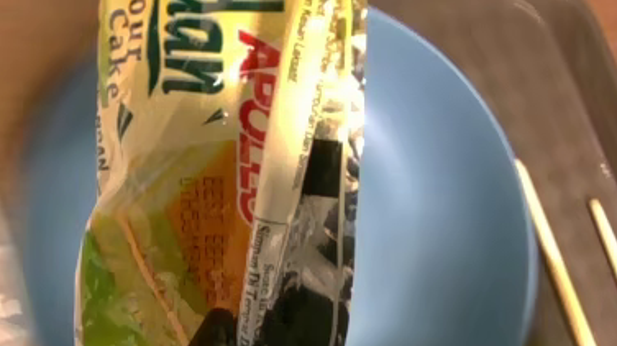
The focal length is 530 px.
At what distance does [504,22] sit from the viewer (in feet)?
0.983

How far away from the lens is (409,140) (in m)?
0.254

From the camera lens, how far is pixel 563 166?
0.294 metres

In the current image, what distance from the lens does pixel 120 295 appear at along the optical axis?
0.335 feet

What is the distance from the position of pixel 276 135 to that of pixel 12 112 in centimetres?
20.2

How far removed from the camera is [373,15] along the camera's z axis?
23.2 cm

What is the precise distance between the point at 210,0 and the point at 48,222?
5.27 inches

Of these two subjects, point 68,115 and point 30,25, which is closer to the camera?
point 68,115

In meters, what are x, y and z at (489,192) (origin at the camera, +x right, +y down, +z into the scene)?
(0.075, 0.008, 0.236)

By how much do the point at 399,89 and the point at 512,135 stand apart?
81 millimetres

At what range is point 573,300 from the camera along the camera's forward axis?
28.0 centimetres

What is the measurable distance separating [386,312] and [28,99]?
0.191m

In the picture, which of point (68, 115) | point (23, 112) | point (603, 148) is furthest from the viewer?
point (603, 148)

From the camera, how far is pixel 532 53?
30.1 centimetres

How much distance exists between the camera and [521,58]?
0.298 m

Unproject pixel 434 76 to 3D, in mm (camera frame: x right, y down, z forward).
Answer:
(53, -42, 236)

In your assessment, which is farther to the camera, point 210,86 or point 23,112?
point 23,112

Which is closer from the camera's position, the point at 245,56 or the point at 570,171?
the point at 245,56

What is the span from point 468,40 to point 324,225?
9.36 inches

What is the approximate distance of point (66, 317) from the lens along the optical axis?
0.635ft

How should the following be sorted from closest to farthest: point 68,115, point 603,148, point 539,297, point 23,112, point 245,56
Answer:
point 245,56 < point 68,115 < point 23,112 < point 539,297 < point 603,148

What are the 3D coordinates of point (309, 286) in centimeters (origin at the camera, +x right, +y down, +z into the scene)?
(0.0, 1.8, 8.5)

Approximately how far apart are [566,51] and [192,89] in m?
0.265
